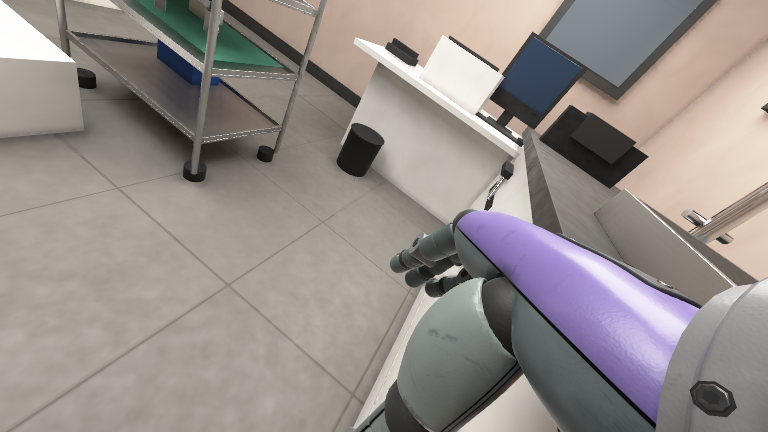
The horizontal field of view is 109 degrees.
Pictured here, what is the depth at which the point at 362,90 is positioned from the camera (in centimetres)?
312.0

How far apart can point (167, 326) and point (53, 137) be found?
968 millimetres

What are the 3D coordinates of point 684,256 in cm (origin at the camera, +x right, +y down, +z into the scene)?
(46.3, 6.2, 42.9)

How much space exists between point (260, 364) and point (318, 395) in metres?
0.216

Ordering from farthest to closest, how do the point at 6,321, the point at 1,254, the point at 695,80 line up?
the point at 695,80, the point at 1,254, the point at 6,321

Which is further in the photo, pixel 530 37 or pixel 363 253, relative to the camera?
pixel 530 37

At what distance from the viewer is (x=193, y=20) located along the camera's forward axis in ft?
4.080

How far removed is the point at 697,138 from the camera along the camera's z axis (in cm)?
180.2

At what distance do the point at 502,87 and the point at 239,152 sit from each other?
1.789 meters

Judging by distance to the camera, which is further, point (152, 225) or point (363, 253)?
point (363, 253)

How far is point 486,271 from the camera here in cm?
8.9

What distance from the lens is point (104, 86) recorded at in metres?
1.467

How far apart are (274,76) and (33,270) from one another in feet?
3.493

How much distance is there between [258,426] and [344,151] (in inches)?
63.26

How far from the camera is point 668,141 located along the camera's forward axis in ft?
6.743

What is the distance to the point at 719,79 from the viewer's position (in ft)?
6.636

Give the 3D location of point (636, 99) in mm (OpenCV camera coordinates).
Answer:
(2032, -938, 2241)

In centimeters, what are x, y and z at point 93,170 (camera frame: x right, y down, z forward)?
(-114.8, -18.0, 110.0)

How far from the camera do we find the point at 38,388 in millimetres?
648

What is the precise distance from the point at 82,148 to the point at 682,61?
12.061 ft

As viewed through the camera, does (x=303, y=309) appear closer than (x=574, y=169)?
Yes

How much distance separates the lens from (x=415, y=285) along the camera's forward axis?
20.4 cm

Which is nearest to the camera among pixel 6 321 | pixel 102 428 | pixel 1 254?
pixel 102 428
